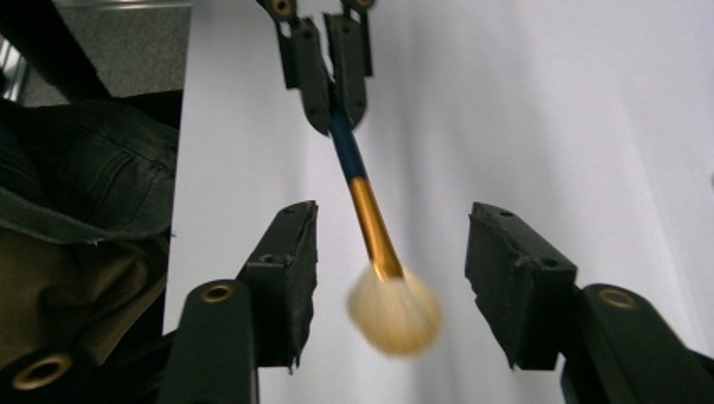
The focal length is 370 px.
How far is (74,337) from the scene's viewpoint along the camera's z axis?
0.274 m

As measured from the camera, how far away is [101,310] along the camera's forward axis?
293 mm

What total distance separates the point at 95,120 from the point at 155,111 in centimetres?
5.5

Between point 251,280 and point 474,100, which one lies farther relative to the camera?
point 474,100

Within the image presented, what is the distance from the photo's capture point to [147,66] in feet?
3.173

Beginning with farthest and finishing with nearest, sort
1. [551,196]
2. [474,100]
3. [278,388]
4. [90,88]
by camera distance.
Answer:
[90,88], [474,100], [551,196], [278,388]

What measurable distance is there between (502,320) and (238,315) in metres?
0.057

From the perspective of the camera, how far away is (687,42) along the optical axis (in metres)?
0.244

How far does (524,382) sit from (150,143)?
1.089 feet

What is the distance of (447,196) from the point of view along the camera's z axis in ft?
0.701

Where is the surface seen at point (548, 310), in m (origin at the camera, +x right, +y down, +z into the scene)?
(0.037, 0.021, 0.070)

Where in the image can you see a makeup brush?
[371, 219]

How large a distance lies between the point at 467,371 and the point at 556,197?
0.111 meters

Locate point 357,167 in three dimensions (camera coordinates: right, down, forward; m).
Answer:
(0.001, -0.013, 0.129)

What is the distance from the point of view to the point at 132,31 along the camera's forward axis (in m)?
1.001

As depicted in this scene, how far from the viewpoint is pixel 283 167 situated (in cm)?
22.1

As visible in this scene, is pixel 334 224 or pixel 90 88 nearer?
pixel 334 224

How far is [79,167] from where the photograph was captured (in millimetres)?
306
